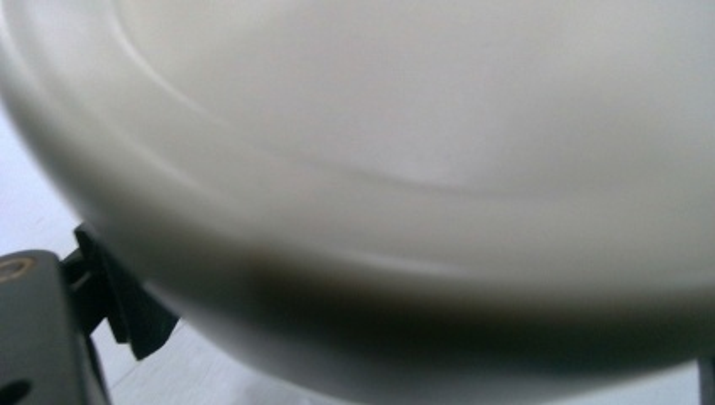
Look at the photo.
- i need the depth for the table located at [26, 194]
I need it in mm. No need to be exact.
- 188 mm
- Please estimate how far the point at [90, 270] lies from the table located at [26, 194]. I need it in mm. No need to be exact.
- 168 mm
- The point at [41, 334] nearer to the lens than the point at [201, 380]?
- Yep
